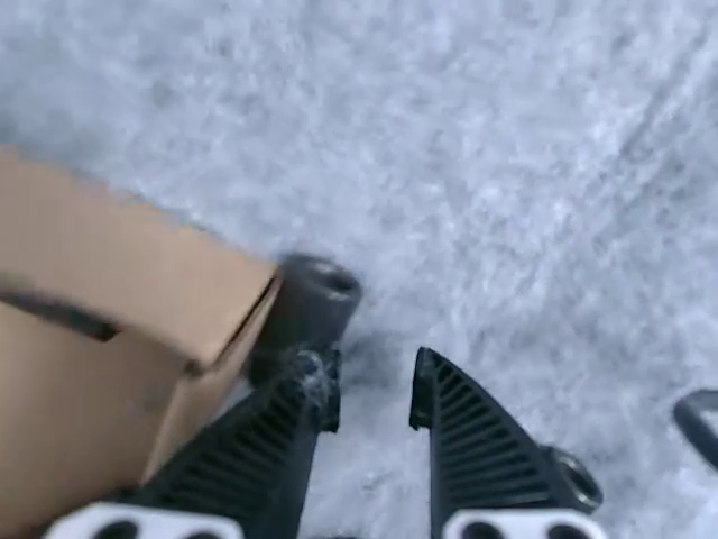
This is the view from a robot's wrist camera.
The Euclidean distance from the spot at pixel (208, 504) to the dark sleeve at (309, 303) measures 2 inches.
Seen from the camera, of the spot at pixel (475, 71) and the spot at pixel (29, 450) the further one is the spot at pixel (29, 450).
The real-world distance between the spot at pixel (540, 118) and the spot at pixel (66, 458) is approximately 6 inches.
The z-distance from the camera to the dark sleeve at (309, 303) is 5 inches.
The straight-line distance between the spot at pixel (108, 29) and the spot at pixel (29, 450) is 5 inches.
